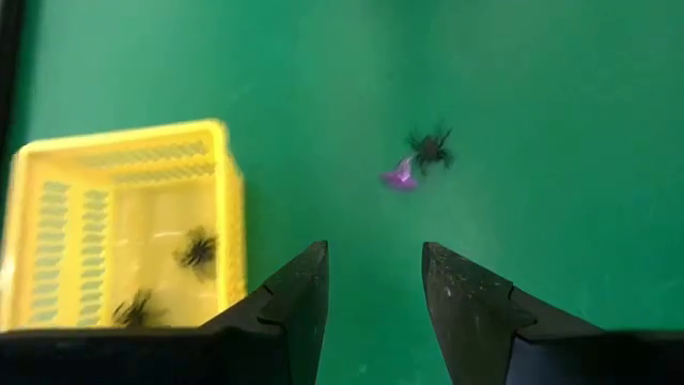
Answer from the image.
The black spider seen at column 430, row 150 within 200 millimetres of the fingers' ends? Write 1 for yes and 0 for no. 1
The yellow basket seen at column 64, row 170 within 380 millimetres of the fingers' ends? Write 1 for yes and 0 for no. 1
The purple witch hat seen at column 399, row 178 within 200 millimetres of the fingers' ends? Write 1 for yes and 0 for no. 1
